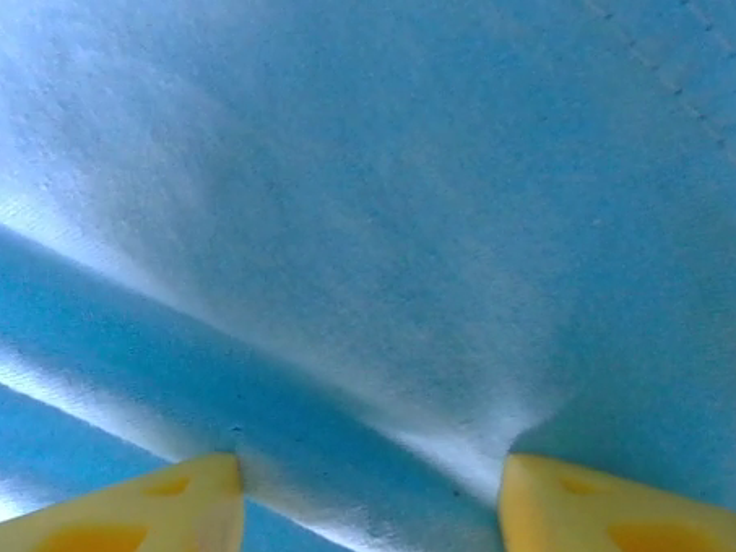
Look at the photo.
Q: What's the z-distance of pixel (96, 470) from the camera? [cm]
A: 10
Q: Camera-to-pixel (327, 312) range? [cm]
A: 9
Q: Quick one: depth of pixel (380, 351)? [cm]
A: 9
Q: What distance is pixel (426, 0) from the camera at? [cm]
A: 7
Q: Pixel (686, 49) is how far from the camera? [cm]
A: 7
